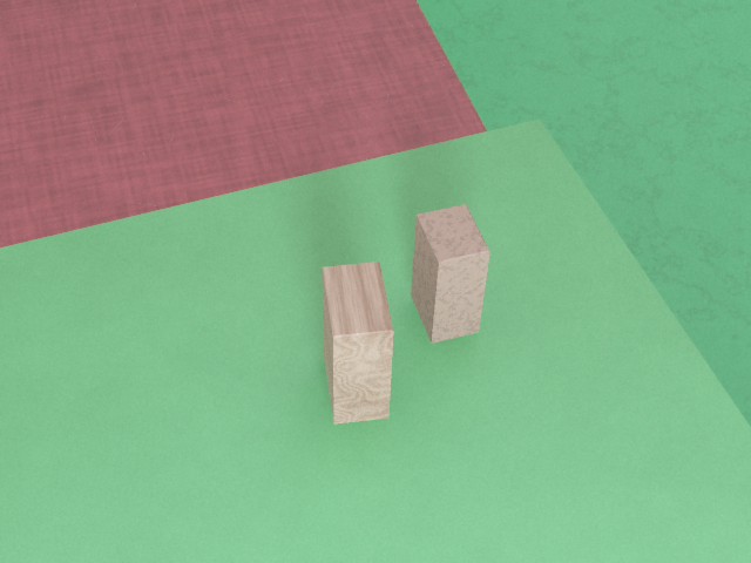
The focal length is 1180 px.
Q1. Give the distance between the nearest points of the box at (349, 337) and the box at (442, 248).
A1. 3.5 centimeters.

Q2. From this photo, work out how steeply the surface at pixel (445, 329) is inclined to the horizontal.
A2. 90 deg.

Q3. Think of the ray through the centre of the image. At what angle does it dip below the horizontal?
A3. 49 deg.

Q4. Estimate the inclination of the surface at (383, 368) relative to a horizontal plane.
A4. 90 deg.

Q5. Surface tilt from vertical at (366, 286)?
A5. 90 deg.

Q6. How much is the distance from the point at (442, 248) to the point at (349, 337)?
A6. 9.0 centimeters.

